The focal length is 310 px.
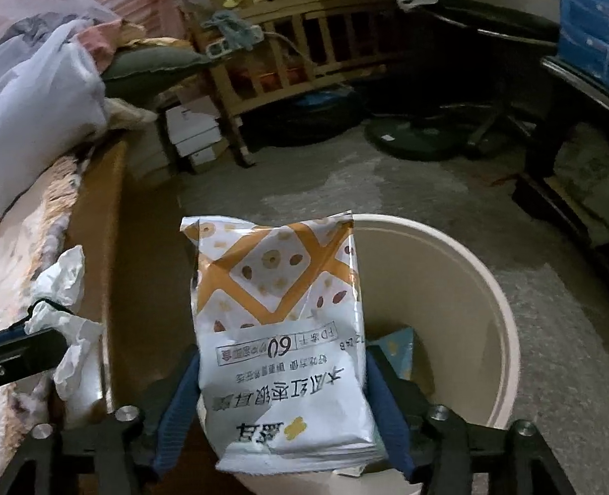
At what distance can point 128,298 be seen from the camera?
8.79 inches

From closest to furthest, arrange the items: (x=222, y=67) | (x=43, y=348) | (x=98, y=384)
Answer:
(x=43, y=348) → (x=98, y=384) → (x=222, y=67)

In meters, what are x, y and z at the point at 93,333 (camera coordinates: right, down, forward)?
(-0.097, 0.039, 0.115)

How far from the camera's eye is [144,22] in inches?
41.40

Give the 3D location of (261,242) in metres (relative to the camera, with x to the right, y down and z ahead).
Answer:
(-0.018, -0.002, 0.130)

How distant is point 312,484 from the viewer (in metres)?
0.202

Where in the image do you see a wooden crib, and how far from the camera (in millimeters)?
[291,36], 832 millimeters

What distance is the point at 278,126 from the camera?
3.416 feet

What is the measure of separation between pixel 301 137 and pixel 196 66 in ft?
2.075

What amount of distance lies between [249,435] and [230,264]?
6.7 centimetres

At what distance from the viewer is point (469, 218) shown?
75.6 cm

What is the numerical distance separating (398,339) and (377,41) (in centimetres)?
102.4

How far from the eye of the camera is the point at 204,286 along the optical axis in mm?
118

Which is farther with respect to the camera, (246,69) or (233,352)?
(246,69)

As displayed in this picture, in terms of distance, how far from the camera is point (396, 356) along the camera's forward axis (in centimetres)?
37.9

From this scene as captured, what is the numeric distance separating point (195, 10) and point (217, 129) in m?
0.457

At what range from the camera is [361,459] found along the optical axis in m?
0.086

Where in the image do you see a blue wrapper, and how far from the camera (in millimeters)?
[400, 348], 383 millimeters

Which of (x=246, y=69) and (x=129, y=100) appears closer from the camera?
(x=129, y=100)
